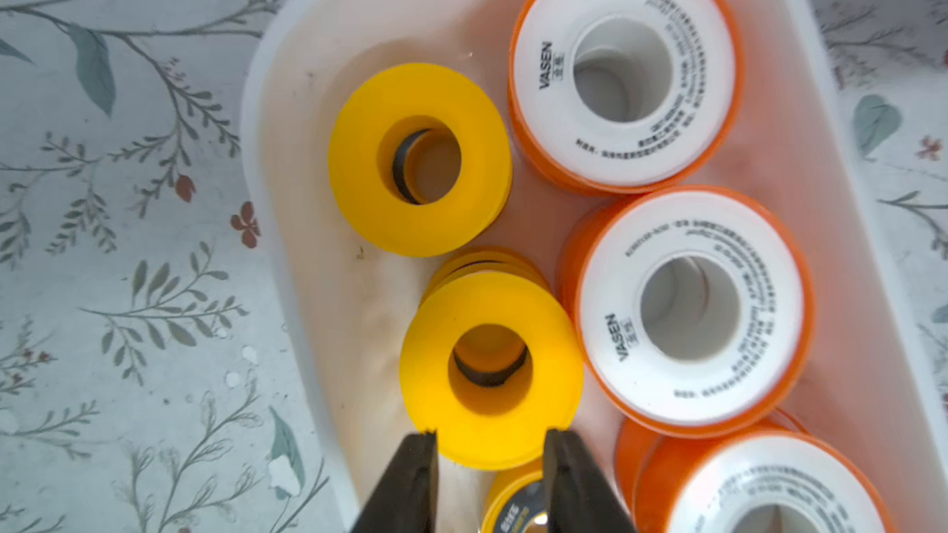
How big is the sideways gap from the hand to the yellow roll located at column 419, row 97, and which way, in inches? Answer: Probably 1.0 inches left.
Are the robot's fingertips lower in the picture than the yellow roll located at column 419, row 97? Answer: Yes.
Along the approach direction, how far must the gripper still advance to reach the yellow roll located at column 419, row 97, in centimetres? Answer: About 7.5 centimetres along the axis.
